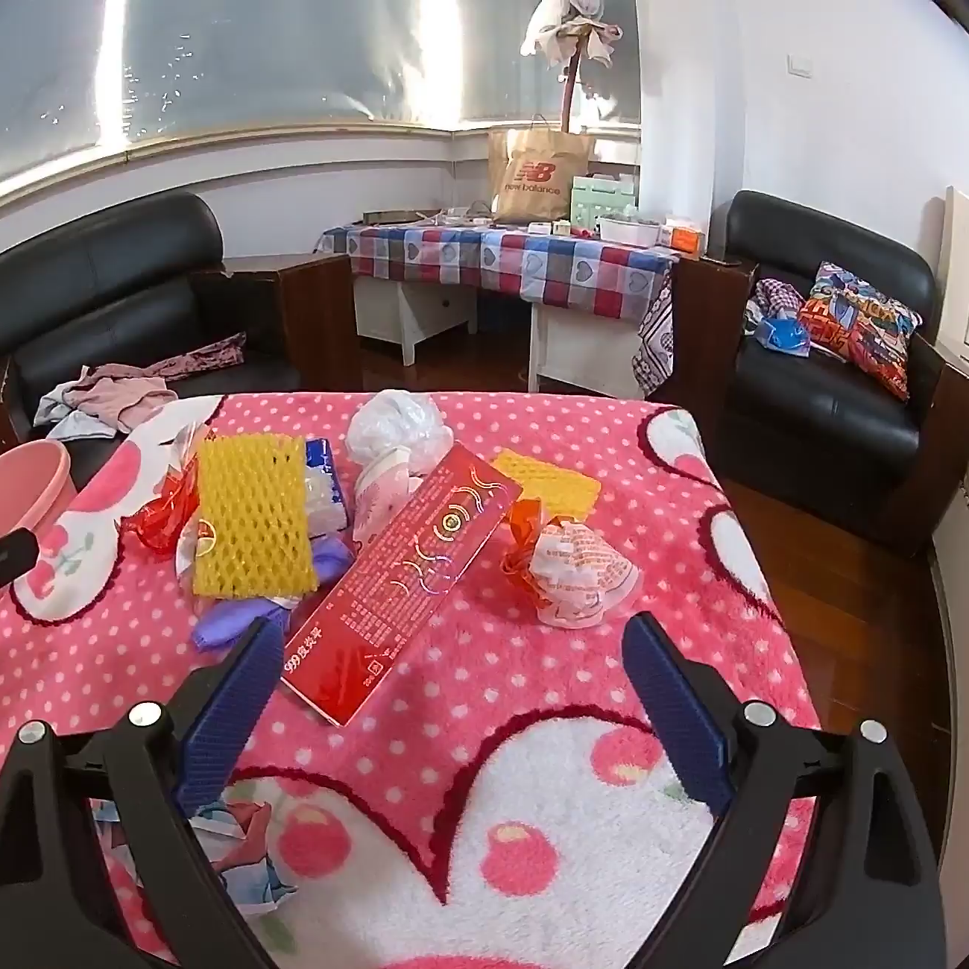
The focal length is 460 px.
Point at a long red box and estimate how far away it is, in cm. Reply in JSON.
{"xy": [341, 654], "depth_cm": 17.6}
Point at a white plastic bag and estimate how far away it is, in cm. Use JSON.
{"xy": [399, 418], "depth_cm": 28.7}
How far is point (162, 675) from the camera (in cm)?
19.1
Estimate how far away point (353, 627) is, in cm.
18.1
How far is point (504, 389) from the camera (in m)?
1.51
